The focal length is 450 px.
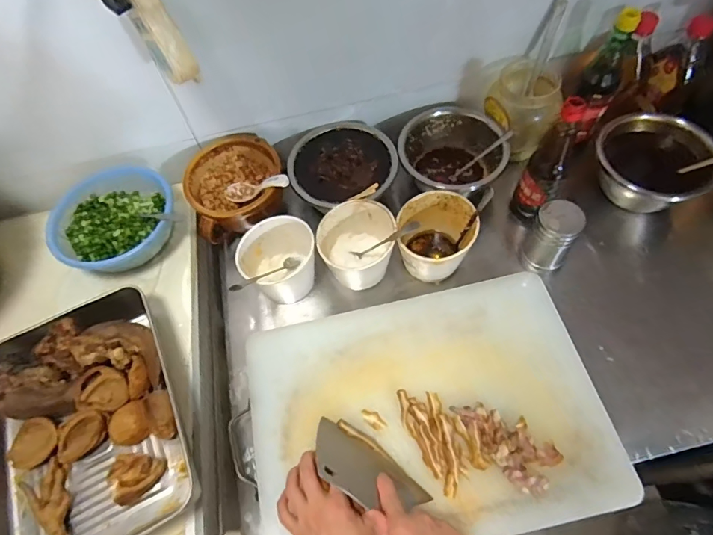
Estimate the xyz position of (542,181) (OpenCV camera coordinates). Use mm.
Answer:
(278, -129, 669)

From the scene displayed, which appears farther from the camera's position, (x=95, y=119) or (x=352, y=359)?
(x=95, y=119)

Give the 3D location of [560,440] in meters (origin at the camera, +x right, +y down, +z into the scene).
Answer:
(0.253, 0.214, 0.552)

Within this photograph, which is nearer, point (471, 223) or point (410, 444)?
point (410, 444)

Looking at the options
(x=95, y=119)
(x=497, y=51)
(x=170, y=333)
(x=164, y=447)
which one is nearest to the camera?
(x=164, y=447)

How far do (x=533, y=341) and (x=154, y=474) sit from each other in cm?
50.1

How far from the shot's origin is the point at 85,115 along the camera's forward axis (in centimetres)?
68.5

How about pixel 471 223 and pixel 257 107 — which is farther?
pixel 257 107

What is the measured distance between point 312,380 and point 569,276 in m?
0.414

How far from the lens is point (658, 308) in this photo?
63.6cm

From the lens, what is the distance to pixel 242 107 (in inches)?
28.21

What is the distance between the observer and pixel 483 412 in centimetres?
56.0

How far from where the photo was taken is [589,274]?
26.53 inches

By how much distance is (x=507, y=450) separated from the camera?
0.530m

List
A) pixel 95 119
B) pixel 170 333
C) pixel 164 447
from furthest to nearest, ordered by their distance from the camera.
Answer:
1. pixel 95 119
2. pixel 170 333
3. pixel 164 447

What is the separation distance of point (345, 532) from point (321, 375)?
0.193 m

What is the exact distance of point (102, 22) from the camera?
1.811ft

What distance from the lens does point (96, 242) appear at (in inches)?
25.45

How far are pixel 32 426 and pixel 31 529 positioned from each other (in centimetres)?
11.2

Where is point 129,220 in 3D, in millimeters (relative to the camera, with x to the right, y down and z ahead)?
(-347, -71, 683)

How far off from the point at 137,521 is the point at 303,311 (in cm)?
33.2

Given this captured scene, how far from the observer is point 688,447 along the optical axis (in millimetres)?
543

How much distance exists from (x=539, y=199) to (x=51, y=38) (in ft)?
2.301
